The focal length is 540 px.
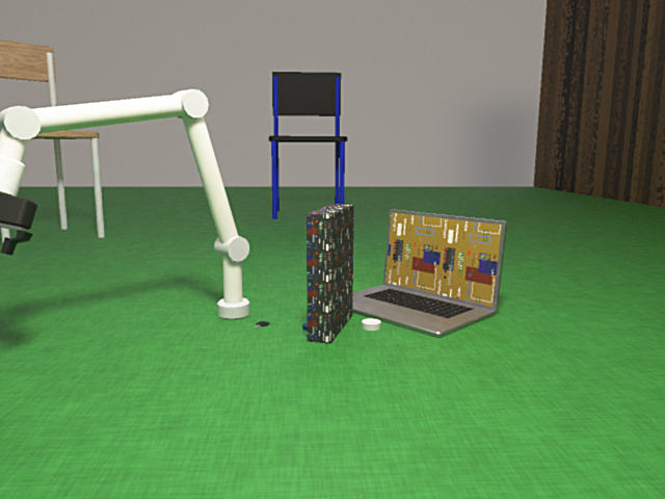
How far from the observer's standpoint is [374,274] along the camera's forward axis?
5.637 feet

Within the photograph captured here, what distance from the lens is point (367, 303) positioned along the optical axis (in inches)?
53.61

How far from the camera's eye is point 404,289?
4.897 feet

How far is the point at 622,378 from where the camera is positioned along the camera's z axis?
0.946 metres

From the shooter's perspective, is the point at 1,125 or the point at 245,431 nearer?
the point at 245,431

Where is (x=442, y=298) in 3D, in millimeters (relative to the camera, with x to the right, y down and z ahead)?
(283, 128, 1403)

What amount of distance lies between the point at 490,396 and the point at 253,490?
0.427 m

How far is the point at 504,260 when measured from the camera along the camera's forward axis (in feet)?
6.411

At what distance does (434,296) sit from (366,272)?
0.364 meters

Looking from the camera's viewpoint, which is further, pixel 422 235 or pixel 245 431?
pixel 422 235

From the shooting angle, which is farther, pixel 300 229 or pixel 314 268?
pixel 300 229

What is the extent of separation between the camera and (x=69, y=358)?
1.027 metres

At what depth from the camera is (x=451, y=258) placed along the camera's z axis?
1384mm

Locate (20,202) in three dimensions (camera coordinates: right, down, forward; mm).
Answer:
(-532, -81, 925)

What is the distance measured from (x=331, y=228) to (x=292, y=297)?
0.434m

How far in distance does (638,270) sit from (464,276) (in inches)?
31.93

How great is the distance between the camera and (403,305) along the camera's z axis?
4.401 feet
